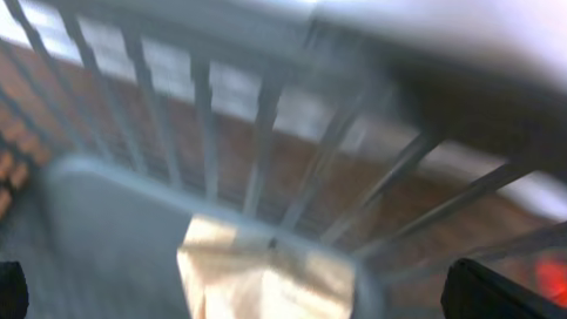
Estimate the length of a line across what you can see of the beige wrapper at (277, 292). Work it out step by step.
Real size ≈ 15.2 cm
Endpoints: (186, 292), (352, 292)
Size in the image = 352 − 186 = 166 px
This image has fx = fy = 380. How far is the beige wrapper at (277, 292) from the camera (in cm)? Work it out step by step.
Depth = focal length × real size ÷ size in the image = 380 × 15.2 ÷ 166 = 34.8 cm
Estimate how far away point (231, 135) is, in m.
0.239
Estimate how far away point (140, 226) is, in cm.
36.7
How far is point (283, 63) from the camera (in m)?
0.169
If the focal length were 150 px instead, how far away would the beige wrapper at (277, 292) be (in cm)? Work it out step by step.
Depth = focal length × real size ÷ size in the image = 150 × 15.2 ÷ 166 = 13.7 cm
